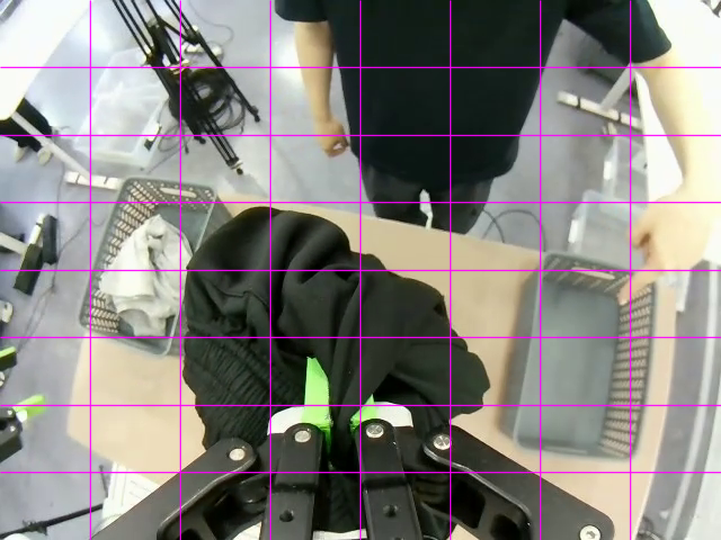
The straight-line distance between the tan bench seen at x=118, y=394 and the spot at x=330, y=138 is 70.2 cm.
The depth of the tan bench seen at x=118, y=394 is 70.5 cm.
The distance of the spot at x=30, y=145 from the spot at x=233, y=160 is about 170.5 cm.
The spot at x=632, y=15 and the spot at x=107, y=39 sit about 324.7 cm from each other.
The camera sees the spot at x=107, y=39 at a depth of 224.3 cm.
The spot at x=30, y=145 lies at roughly 199.2 cm from the camera.
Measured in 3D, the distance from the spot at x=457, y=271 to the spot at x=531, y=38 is 41.0 cm.
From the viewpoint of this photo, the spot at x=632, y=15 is 32.5 cm away.
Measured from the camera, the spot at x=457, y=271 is 71.1 cm away.
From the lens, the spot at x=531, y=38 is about 43.6 cm away.
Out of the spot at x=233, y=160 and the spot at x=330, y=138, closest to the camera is the spot at x=330, y=138.
